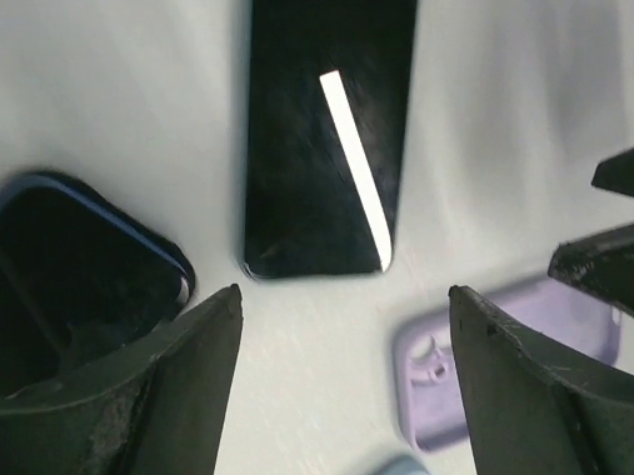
The phone at 45,278 — depth? No need to be exact.
=> 0.17 metres
Depth of the table at 345,296 from the viewer? No need to be exact.
=> 0.22 metres
The table at 345,296 from the phone at 45,278, distance? No need to be exact.
=> 0.12 metres
Between the point at 95,20 and the point at 190,381, what's closest to the camera?
=> the point at 190,381
The point at 149,185 — depth? No need to be exact.
=> 0.18 metres
Work out how far the point at 355,410 is from the camera's viewpoint. No need to be exact.
=> 0.24 metres
